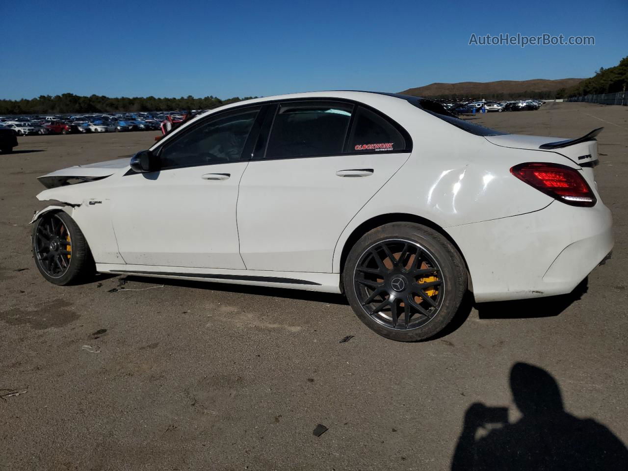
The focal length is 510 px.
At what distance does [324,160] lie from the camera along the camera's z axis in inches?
141

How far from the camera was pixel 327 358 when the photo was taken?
10.8 ft

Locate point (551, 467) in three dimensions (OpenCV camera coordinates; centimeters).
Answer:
(102, 100, 221)

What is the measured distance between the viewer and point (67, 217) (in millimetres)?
4684

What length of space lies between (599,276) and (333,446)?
3221 mm

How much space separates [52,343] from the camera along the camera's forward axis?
12.1 ft

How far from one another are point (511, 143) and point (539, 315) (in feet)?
4.41

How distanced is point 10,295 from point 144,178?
1.76 m

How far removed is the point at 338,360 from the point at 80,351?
1.81 metres

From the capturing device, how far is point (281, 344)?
3.53m

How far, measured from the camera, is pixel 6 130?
22516 mm

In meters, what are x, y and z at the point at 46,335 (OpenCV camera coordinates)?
(-2.01, 0.75, 3.84)

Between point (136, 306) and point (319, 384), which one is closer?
point (319, 384)

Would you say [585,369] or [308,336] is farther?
[308,336]

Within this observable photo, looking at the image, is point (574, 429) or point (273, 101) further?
point (273, 101)

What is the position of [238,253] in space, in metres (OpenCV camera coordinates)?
(-0.57, 0.14, 3.88)

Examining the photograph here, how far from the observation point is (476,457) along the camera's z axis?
2307 mm

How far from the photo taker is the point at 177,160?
4215mm

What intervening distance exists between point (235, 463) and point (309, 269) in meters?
1.58

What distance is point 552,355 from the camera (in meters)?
3.18

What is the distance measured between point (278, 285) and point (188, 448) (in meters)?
1.59

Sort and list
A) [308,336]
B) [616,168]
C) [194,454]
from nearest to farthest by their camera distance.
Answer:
[194,454]
[308,336]
[616,168]

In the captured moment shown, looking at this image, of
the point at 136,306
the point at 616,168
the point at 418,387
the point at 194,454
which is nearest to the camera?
the point at 194,454
